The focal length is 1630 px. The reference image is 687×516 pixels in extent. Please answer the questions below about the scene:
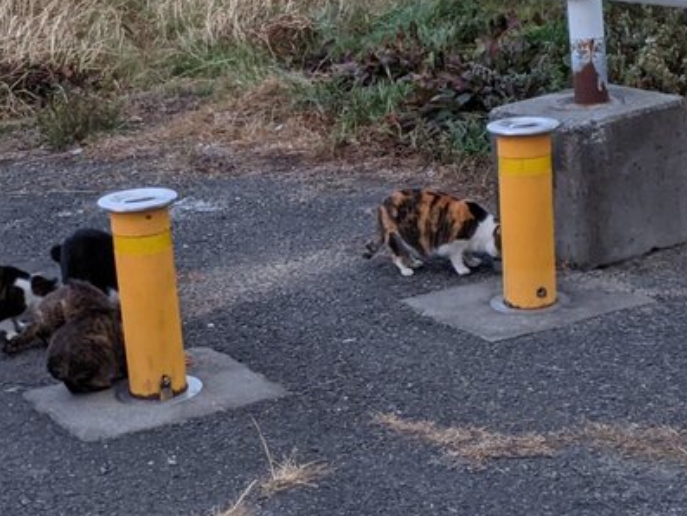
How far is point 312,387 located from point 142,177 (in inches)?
139

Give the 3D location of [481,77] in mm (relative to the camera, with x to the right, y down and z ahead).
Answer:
(760, -993, 8926)

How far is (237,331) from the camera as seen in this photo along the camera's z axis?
21.1ft

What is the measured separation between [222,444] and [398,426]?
0.58 metres

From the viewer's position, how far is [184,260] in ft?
24.6

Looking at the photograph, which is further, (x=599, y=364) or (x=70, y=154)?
(x=70, y=154)

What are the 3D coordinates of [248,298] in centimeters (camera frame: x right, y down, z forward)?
(-40, 17, 683)

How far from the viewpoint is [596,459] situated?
195 inches

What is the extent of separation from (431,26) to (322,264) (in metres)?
3.60

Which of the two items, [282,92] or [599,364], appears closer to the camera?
[599,364]

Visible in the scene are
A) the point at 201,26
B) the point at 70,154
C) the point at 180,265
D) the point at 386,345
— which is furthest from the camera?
the point at 201,26

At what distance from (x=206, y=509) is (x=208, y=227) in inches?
130

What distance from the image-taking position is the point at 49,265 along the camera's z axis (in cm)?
758

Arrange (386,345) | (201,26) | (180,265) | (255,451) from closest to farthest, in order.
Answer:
1. (255,451)
2. (386,345)
3. (180,265)
4. (201,26)

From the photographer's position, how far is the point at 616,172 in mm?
6754

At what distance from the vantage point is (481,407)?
17.9 feet

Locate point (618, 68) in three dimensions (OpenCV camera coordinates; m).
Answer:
(1.39, -0.96, 8.25)

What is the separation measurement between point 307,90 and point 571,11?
340 centimetres

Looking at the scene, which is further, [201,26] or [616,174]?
[201,26]

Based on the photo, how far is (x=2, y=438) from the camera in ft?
18.0

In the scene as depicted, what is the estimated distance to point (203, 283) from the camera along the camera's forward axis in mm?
7103

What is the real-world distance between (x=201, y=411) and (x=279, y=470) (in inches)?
24.6

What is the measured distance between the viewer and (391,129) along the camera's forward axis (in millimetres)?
9031
